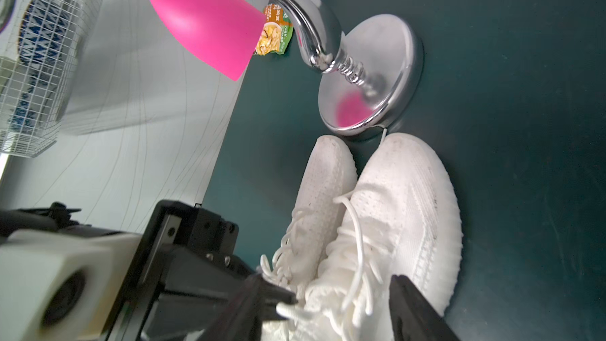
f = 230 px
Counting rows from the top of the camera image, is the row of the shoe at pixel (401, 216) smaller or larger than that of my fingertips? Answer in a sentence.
The row number is smaller for the shoe at pixel (401, 216).
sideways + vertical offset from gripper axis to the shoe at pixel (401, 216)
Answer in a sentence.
Shift 62 millimetres right and 25 millimetres down.
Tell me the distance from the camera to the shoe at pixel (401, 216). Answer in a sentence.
I'd say 175 millimetres.
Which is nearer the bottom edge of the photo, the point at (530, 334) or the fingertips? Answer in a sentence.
The point at (530, 334) is nearer the bottom of the photo than the fingertips.
